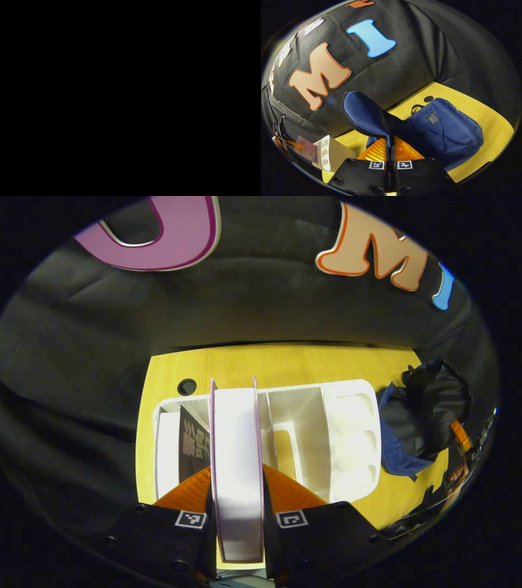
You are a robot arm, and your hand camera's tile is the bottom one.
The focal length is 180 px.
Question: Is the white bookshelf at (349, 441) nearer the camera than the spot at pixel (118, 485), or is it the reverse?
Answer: the white bookshelf at (349, 441)

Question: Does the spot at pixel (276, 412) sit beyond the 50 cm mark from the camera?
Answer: nope

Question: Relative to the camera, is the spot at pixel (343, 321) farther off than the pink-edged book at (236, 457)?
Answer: yep

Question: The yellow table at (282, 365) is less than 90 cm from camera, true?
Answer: yep

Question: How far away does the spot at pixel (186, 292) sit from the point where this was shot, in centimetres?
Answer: 24.4 cm

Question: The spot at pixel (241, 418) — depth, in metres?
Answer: 0.113 m

